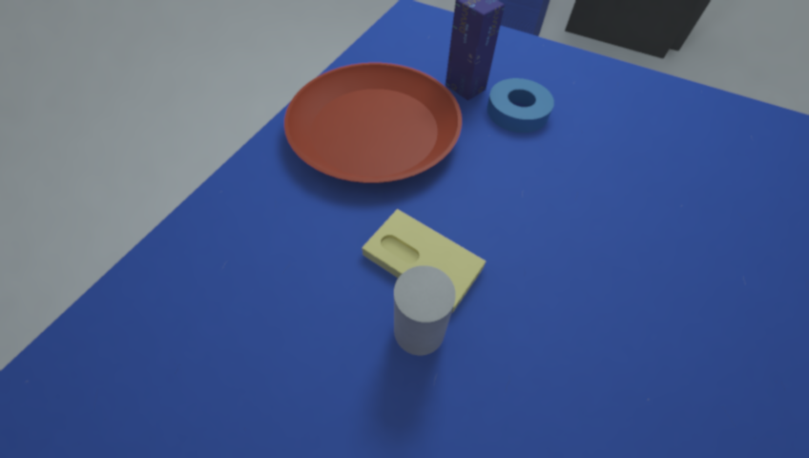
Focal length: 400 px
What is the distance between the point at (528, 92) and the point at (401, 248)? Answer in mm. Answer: 251
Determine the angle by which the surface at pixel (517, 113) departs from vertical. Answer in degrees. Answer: 88
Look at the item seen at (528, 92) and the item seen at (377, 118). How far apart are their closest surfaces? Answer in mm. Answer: 40
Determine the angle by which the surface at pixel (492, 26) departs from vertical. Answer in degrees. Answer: 0
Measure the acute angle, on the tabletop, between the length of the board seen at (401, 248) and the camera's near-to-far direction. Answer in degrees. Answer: 56
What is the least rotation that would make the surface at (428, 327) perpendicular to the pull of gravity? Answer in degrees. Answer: 90
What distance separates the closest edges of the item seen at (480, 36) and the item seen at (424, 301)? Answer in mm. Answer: 267
